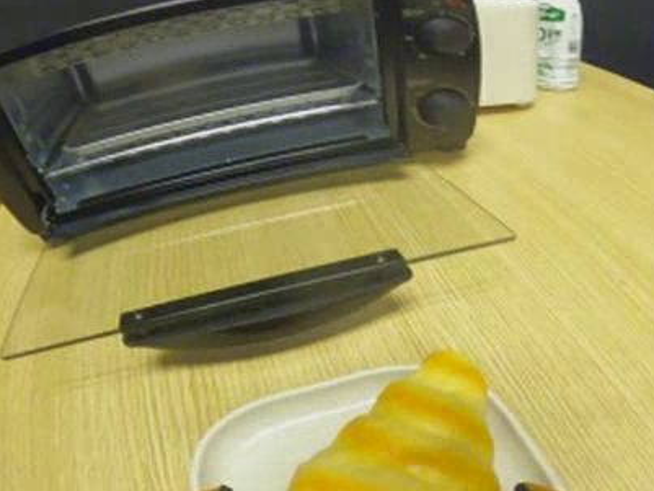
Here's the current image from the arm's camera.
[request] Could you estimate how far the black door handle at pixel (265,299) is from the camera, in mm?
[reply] Around 200 millimeters.
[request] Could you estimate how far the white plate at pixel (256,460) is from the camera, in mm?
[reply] Around 162 millimeters.
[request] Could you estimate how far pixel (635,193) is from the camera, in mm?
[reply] Around 314 millimeters.
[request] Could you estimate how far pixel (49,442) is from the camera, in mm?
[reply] Around 164 millimeters.
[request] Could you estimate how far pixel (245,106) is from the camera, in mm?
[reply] Around 322 millimeters.
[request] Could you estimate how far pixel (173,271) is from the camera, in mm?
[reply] Around 250 millimeters.
